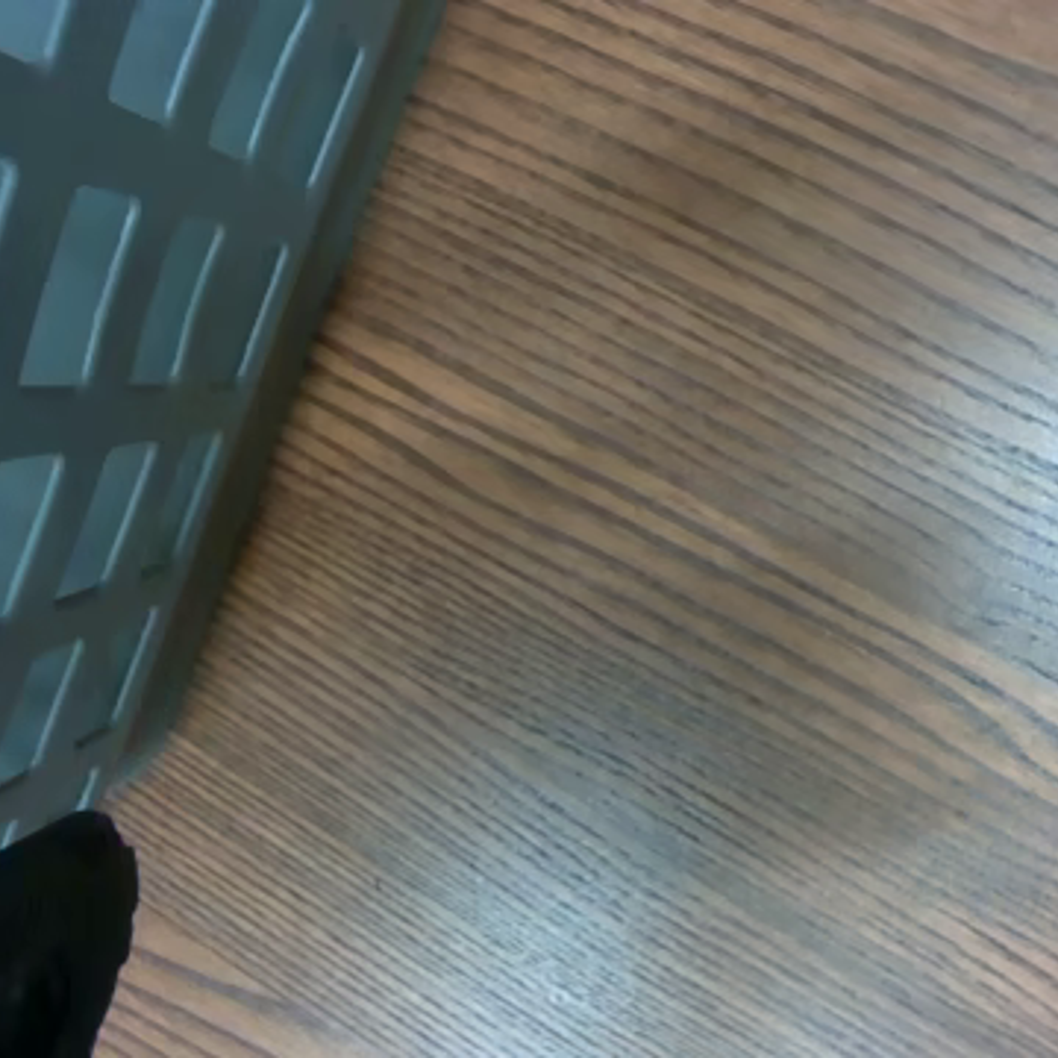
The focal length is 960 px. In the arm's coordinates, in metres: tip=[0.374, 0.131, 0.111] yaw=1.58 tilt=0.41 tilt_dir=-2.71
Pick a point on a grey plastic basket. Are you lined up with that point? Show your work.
Grey plastic basket: at (30, 189)
Spot straight below the gripper: (729, 643)
Error right in the picture: about -0.071 m
Error up in the picture: about 0.072 m
Picture right, in the arm's axes = (cos(yaw), sin(yaw)) = (cos(1.58), sin(1.58)) = (-0.009, 1.000)
Picture up, in the arm's axes = (-sin(yaw), cos(yaw)) = (-1.000, -0.009)
Move = error right * picture right + error up * picture up = -0.071 * (-0.009, 1.000) + 0.072 * (-1.000, -0.009) = (-0.071, -0.072) m
Target = tip + move = (0.374, 0.131) + (-0.071, -0.072) = (0.303, 0.059) m
Distance to move = sqrt((-0.071)^2 + (-0.072)^2) = 0.101 m
Lined up (within 0.02 m)? 0.101 >= 0.02, so no
